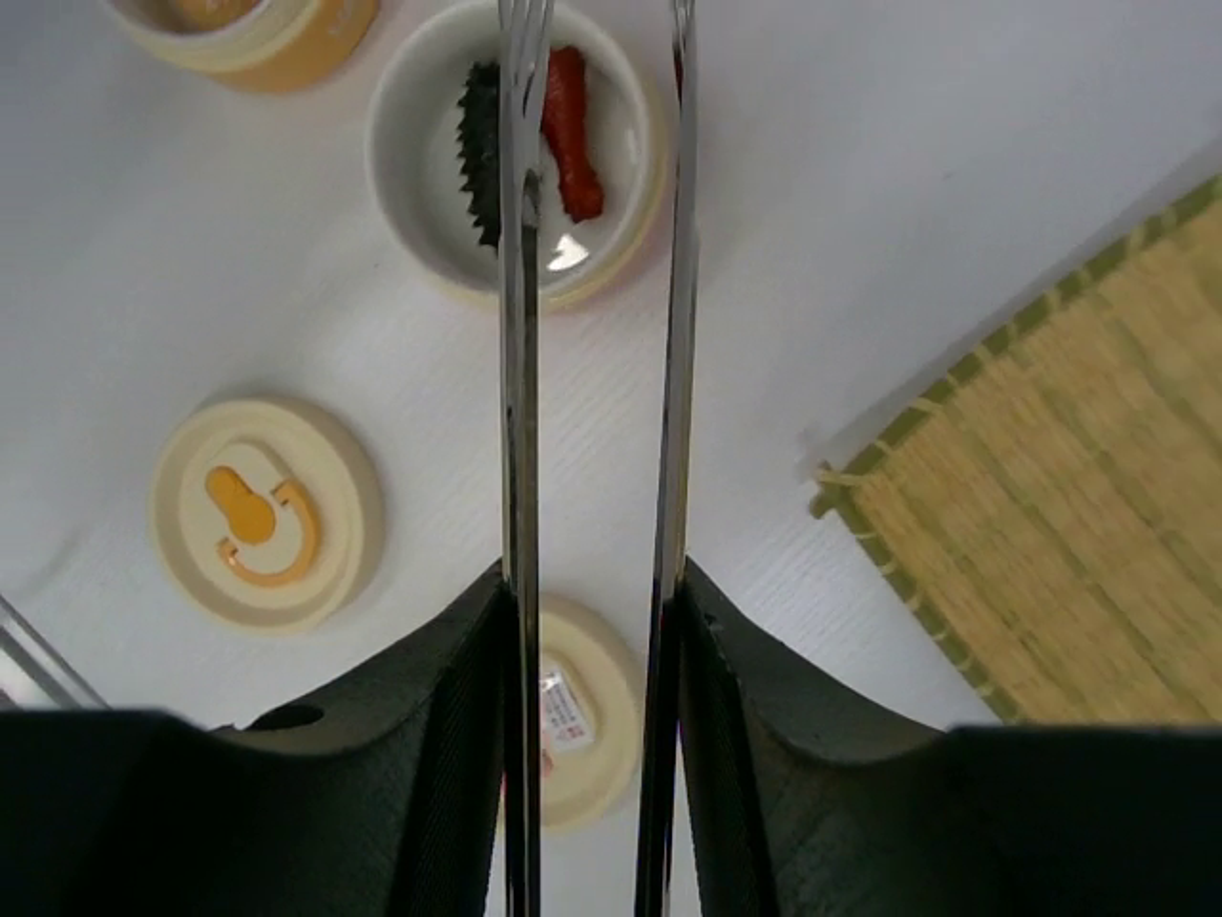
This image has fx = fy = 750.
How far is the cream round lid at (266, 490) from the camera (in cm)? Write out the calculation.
True span ~ 11.1 cm
Endpoints: (266, 400), (266, 631)
Apparent span = 631 - 400 = 231 px
Depth = focal length * true span / apparent span = 750 * 11.1 / 231 = 36.0 cm
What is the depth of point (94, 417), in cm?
37.7
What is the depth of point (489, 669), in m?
0.10
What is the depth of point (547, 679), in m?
0.34
